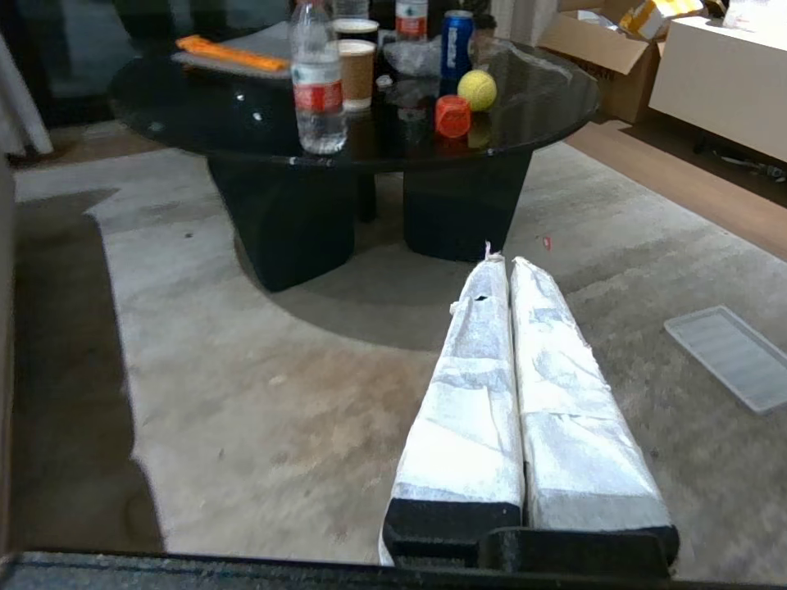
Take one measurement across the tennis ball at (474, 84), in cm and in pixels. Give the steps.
Physical size: about 6.7 cm
Edges: (465, 74), (491, 104)
Size in the image = sqrt((491 - 465)^2 + (104 - 74)^2) = 40 px
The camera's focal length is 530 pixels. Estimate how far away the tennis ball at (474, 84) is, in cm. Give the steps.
Distance = focal length * physical size / size in the image = 530 * 6.7 / 40 = 88.8 cm
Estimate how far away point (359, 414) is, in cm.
94.2
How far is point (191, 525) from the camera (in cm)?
76.8
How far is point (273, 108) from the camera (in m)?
0.905
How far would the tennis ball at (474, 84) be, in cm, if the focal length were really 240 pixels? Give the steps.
Distance = focal length * physical size / size in the image = 240 * 6.7 / 40 = 40.2 cm
